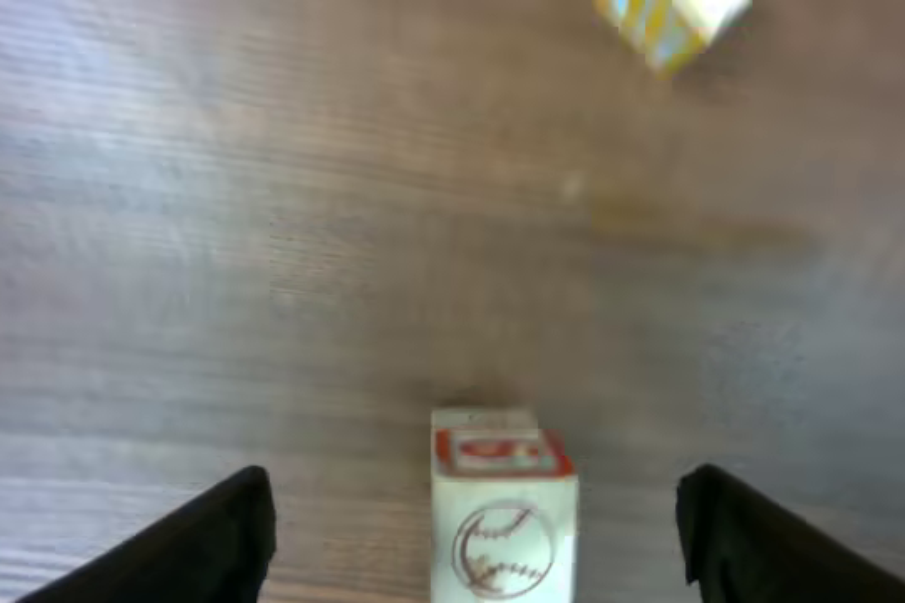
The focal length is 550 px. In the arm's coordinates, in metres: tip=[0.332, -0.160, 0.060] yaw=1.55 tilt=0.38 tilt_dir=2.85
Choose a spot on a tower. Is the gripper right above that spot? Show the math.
Tower: pixel (501, 518)
Going straight down, the gripper lands at: (473, 466)
Error right in the picture ≈ 0.005 m
Error up in the picture ≈ -0.010 m
Picture right, in the arm's axes = (cos(yaw), sin(yaw)) = (cos(1.55), sin(1.55)) = (0.021, 1.000)
Picture up, in the arm's axes = (-sin(yaw), cos(yaw)) = (-1.000, 0.021)
Move = error right × picture right + error up × picture up = 0.005 × (0.021, 1.000) + (-0.010) × (-1.000, 0.021) = (0.010, 0.005) m
Goal = tip + move = (0.332, -0.160) + (0.010, 0.005) = (0.342, -0.155) m
Distance to move = √(0.010² + 0.005²) = 0.011 m
Lined up (within 0.02 m)? 0.011 < 0.02, so yes
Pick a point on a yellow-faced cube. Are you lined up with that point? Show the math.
Yellow-faced cube: pixel (669, 25)
Going straight down, the gripper lands at: (473, 466)
Error right in the picture ≈ 0.052 m
Error up in the picture ≈ 0.101 m
Picture right, in the arm's axes = (cos(yaw), sin(yaw)) = (cos(1.55), sin(1.55)) = (0.021, 1.000)
Picture up, in the arm's axes = (-sin(yaw), cos(yaw)) = (-1.000, 0.021)
Move = error right × picture right + error up × picture up = 0.052 × (0.021, 1.000) + 0.101 × (-1.000, 0.021) = (-0.100, 0.054) m
Goal = tip + move = (0.332, -0.160) + (-0.100, 0.054) = (0.232, -0.106) m
Distance to move = √((-0.100)² + 0.054²) = 0.114 m
Lined up (within 0.02 m)? 0.114 ≥ 0.02, so no
